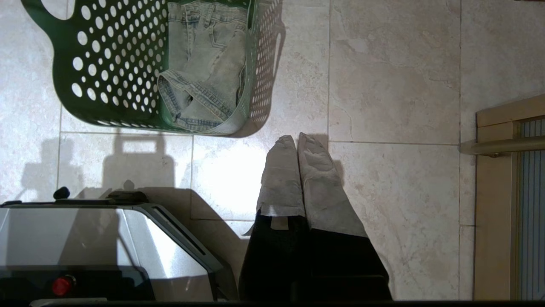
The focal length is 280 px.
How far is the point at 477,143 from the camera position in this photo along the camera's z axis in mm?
640

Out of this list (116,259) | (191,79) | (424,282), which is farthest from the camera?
(424,282)

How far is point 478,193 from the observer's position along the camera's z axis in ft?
2.088

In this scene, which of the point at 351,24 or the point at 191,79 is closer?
the point at 191,79

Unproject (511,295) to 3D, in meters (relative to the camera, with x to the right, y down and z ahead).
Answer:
(0.500, 0.300, 0.561)

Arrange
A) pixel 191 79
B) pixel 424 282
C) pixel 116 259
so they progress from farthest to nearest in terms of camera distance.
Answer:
pixel 424 282
pixel 191 79
pixel 116 259

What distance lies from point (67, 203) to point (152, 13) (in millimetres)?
399

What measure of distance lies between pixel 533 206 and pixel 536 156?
95 mm

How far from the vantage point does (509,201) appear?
1.839 ft

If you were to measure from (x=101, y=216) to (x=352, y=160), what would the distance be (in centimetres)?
50.6

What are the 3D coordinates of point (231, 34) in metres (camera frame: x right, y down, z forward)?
(-0.084, -0.244, 0.578)

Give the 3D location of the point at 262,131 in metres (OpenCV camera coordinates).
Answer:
(-0.022, -0.046, 0.648)

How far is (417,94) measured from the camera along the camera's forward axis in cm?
64.8

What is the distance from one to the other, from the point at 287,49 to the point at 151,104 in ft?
1.095

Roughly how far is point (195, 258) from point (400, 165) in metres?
0.493

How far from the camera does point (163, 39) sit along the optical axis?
61.8 centimetres

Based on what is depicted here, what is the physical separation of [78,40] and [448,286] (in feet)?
2.876

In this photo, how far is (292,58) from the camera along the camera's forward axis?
2.144ft

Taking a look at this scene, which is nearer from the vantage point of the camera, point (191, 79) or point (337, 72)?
point (191, 79)

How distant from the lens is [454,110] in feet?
2.118

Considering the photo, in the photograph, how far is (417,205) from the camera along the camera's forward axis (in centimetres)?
64.2

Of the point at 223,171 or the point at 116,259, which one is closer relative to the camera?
the point at 116,259

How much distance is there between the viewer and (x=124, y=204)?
1.370 feet
